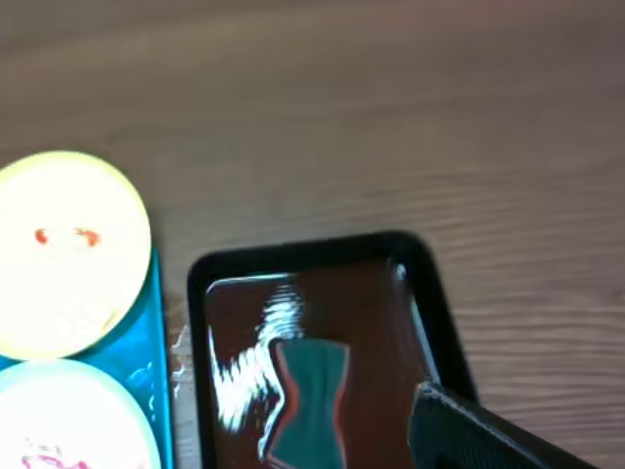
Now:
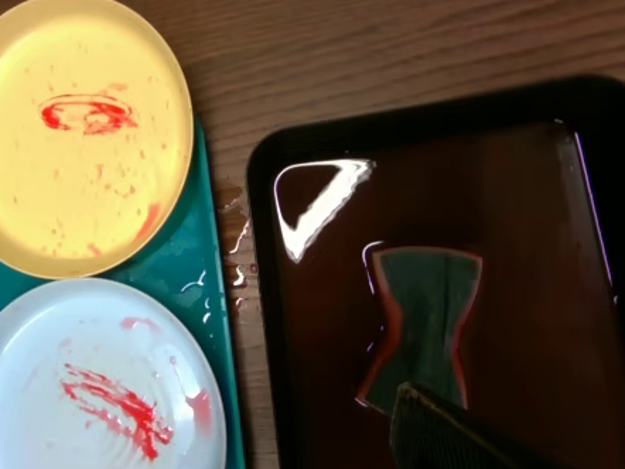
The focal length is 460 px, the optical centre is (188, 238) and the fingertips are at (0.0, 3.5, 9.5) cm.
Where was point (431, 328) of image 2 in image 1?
[315, 397]
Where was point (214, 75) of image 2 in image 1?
[167, 217]
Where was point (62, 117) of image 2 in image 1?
[50, 236]
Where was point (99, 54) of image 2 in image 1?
[85, 194]
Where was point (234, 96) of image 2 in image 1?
[180, 232]
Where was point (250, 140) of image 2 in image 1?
[190, 261]
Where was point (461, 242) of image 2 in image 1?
[334, 335]
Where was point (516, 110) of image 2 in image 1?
[364, 250]
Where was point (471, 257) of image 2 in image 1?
[341, 346]
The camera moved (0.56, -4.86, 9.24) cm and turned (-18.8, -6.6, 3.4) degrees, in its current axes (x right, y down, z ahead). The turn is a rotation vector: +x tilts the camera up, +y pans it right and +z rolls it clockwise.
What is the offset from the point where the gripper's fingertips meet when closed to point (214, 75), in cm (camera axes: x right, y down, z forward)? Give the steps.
Same point in image 1: (167, 217)
Lens distortion: small
With the camera's turn undone = (167, 217) rotated by (18.8, 6.6, -3.4) degrees = (215, 57)
Disparity in y = 57 − 75 = -18 px
Pixels from centre = 57 − 238 = -181 px
Depth = (focal length × move down − pixels from centre × move ahead) / disparity = (460 × (-4.86) − (-181) × 9.24) / (-18) = (-2235.6 − (-1672.44)) / (-18) = -563.16 / (-18) = 31.3 cm
Right of the camera = (x − centre x) × depth / focal length = (214 − 188) × 31.3 / 460 = 1.8 cm
Down from the camera = (y − centre y) × depth / focal length = (75 − 238) × 31.3 / 460 = -11.1 cm
From the fingertips = (right, down, depth) − fingertips = (1.8, -11.1, 31.3) − (0.0, 3.5, 9.5) = (1.8, -14.6, 21.8) cm
Would closing now pinch that exact spot? no
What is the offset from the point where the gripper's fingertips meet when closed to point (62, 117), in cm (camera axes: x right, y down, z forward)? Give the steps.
Same point in image 1: (50, 236)
Lens distortion: small
With the camera's turn undone = (50, 236) rotated by (18.8, 6.6, -3.4) degrees = (96, 89)
Disparity in x = 96 − 62 = 34 px
Pixels from centre = 96 − 188 = -92 px
Depth = (focal length × move right − pixels from centre × move ahead) / disparity = (460 × 0.56 − (-92) × 9.24) / 34 = (257.6 − (-850.08)) / 34 = 1107.68 / 34 = 32.6 cm
Right of the camera = (x − centre x) × depth / focal length = (62 − 188) × 32.6 / 460 = -8.9 cm
Down from the camera = (y − centre y) × depth / focal length = (117 − 238) × 32.6 / 460 = -8.6 cm
From the fingertips = (right, down, depth) − fingertips = (-8.9, -8.6, 32.6) − (0.0, 3.5, 9.5) = (-8.9, -12.1, 23.1) cm
Would closing now pinch that exact spot? no
